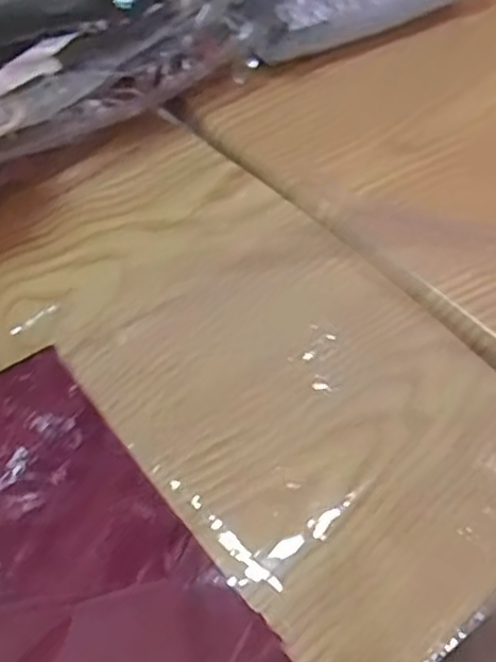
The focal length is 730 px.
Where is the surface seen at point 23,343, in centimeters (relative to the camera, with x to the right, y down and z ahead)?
(-13.0, 0.7, 41.4)

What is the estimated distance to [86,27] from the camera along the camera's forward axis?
45.8 cm

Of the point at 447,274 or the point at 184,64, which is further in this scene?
the point at 184,64

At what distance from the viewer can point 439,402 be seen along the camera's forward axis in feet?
1.37

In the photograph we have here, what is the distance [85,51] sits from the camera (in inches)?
19.58

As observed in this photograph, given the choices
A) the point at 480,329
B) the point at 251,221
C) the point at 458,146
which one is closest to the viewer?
the point at 480,329

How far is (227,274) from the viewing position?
1.538 feet

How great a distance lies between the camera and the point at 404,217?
19.91 inches

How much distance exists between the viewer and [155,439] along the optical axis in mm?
390

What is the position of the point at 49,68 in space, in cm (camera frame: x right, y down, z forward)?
(-12.6, -16.6, 46.2)

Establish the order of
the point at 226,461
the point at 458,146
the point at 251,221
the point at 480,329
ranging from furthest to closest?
the point at 458,146 > the point at 251,221 > the point at 480,329 > the point at 226,461

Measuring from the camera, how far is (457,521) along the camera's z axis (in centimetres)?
37.0

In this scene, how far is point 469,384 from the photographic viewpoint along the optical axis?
0.42 m

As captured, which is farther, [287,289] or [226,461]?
[287,289]

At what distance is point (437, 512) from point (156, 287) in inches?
8.25

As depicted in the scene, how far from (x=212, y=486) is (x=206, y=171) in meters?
0.25

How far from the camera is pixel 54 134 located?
49.6 cm

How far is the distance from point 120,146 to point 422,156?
22.0 centimetres

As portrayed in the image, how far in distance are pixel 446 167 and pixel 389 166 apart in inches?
1.75

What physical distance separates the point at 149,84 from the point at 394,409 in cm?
30.0

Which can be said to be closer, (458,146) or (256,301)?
(256,301)

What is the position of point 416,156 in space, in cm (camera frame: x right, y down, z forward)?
(12.2, -12.6, 54.6)

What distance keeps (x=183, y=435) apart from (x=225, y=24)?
1.041ft
